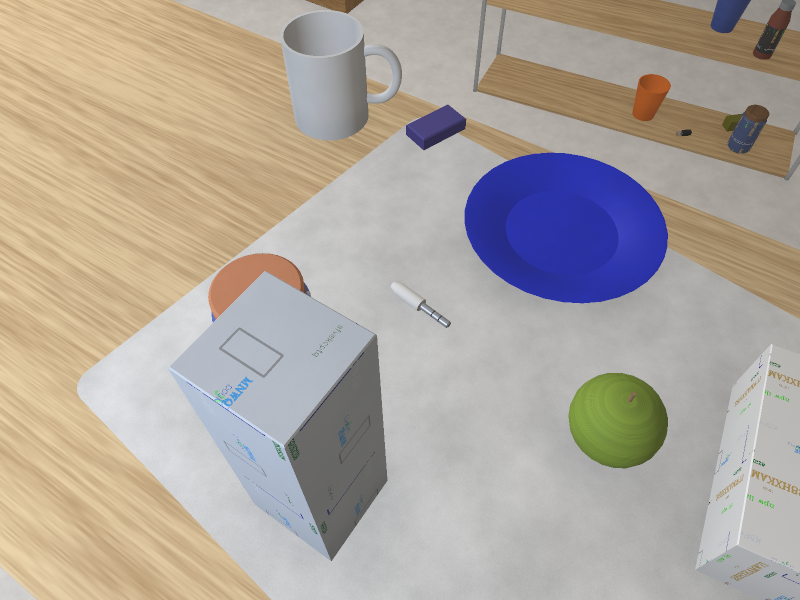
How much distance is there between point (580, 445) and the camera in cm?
43.6

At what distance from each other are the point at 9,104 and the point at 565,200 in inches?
24.14

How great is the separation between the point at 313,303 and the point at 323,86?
1.224 ft

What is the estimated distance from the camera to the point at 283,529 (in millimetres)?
431

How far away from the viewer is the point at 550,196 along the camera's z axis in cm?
60.5

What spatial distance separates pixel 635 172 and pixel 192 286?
1.423m

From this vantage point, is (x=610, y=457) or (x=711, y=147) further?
(x=711, y=147)

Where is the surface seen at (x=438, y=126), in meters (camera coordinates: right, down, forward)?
(0.040, -0.179, 0.647)

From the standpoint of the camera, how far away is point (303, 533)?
0.401 meters

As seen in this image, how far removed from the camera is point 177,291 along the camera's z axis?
1.802 ft

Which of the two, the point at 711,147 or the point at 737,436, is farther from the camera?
the point at 711,147

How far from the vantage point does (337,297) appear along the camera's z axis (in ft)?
1.782

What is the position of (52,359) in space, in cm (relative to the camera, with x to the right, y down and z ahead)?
(-28.2, 4.8, 51.1)

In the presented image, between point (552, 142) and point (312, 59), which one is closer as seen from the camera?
point (312, 59)

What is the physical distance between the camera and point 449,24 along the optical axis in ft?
6.834

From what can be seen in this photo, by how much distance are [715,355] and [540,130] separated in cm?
138.0

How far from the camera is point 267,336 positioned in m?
0.287
